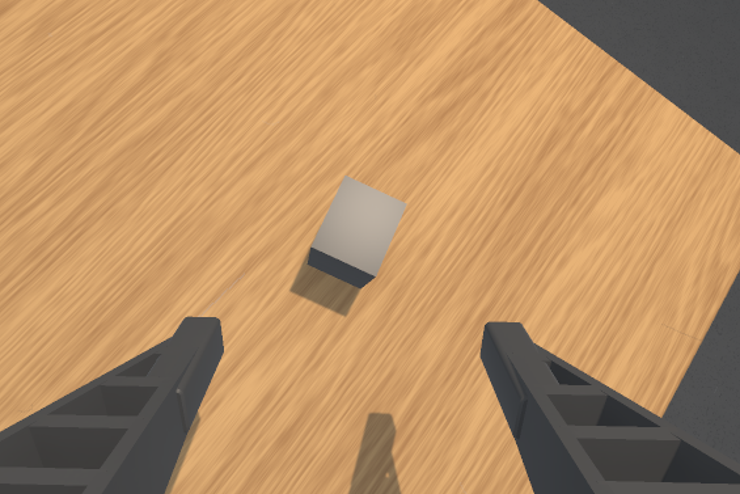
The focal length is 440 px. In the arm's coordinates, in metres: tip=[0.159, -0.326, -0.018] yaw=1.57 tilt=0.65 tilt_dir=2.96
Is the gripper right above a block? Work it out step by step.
Block: pixel (355, 233)
Spot straight below the gripper: (326, 341)
Error right in the picture ≈ 0.007 m
Error up in the picture ≈ 0.039 m
Picture right, in the arm's axes = (cos(yaw), sin(yaw)) = (cos(1.57), sin(1.57)) = (0.001, 1.000)
Picture up, in the arm's axes = (-sin(yaw), cos(yaw)) = (-1.000, 0.001)
Move = error right × picture right + error up × picture up = 0.007 × (0.001, 1.000) + 0.039 × (-1.000, 0.001) = (-0.039, 0.007) m
Goal = tip + move = (0.159, -0.326) + (-0.039, 0.007) = (0.120, -0.319) m
Distance to move = √((-0.039)² + 0.007²) = 0.040 m
Lined up (within 0.02 m)? 0.040 ≥ 0.02, so no
